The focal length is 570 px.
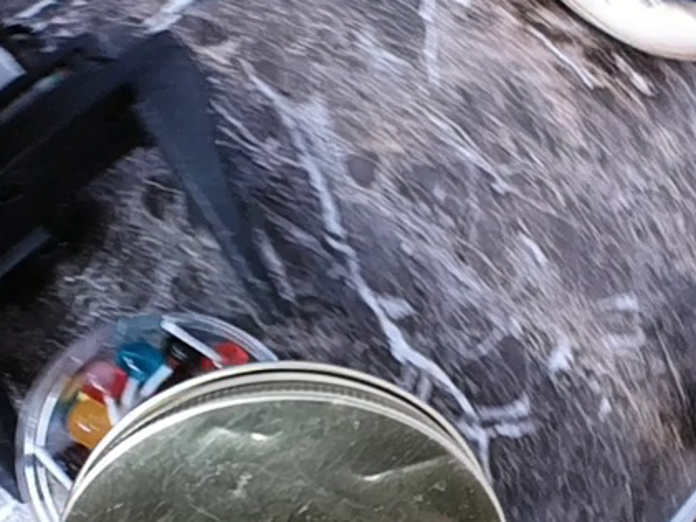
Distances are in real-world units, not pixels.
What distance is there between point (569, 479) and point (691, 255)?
12.9 cm

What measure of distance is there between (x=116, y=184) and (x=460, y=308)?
149 mm

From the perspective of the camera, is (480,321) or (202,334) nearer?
(202,334)

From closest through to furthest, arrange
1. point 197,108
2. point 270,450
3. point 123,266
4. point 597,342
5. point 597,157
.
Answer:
1. point 270,450
2. point 197,108
3. point 123,266
4. point 597,342
5. point 597,157

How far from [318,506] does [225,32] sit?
22.5 cm

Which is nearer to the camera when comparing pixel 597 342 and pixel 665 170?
pixel 597 342

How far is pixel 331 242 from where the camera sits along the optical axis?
0.225m

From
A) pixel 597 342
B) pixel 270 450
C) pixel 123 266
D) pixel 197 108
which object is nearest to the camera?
pixel 270 450

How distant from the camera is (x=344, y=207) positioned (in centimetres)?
22.9

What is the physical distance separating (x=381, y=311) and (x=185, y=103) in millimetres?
111

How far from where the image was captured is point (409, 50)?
257 millimetres

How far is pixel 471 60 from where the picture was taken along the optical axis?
0.261m

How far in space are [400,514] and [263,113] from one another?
0.620ft

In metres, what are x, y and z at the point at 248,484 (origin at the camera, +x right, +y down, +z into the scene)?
(-0.015, 0.034, 0.082)

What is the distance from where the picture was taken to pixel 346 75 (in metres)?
0.248

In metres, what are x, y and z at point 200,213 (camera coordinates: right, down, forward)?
(-0.040, -0.013, 0.150)

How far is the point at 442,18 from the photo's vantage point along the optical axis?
26.6 centimetres

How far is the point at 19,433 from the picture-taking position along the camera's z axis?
0.461ft

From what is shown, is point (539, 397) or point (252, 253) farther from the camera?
point (539, 397)

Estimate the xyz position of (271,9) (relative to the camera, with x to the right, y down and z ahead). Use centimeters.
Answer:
(-3.4, -12.2, 25.4)

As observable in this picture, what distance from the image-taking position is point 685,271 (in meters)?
0.248

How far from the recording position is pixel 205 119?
0.489 ft

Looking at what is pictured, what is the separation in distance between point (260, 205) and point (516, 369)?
12.3cm
